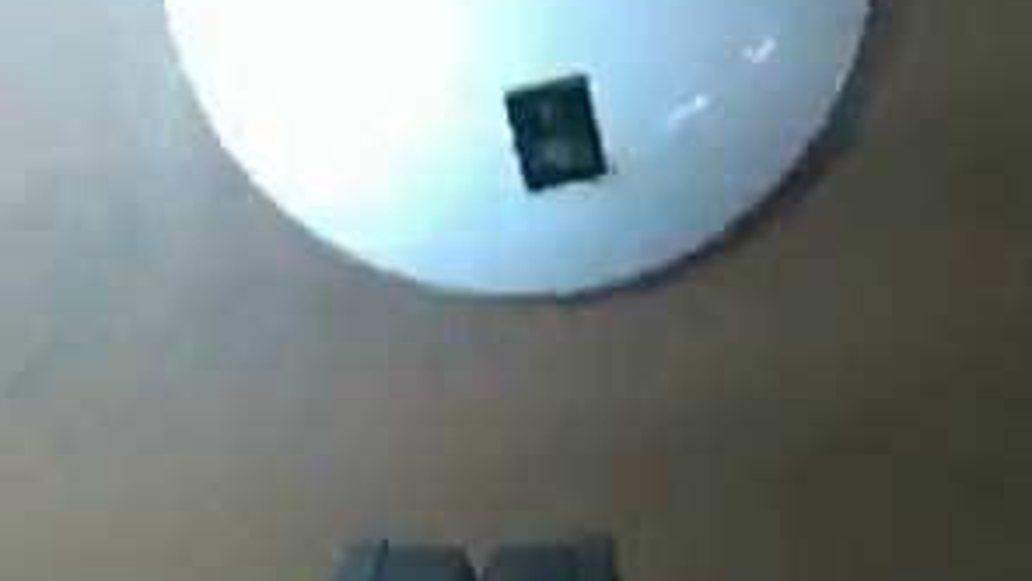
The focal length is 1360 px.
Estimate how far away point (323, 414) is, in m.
0.281
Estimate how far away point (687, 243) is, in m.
0.268
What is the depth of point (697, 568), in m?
0.284
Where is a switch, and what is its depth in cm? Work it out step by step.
Location: (550, 134)
Edges: (544, 81), (567, 183)
Size in pixels = sqrt((567 - 544)^2 + (183 - 81)^2) = 105 px
Physical size: about 2.0 cm
Distance = focal length * physical size / size in pixels = 1360 * 2.0 / 105 = 25.9 cm
